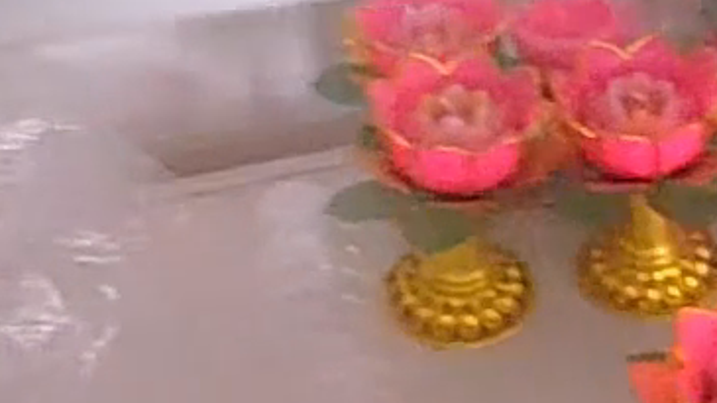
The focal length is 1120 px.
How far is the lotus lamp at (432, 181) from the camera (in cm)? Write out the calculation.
Edge pixels: (449, 54), (449, 347)
Real span ≈ 12.3 cm
Apparent span = 347 − 54 = 293 px
Distance = focal length × real span / apparent span = 1120 × 12.3 / 293 = 47.0 cm
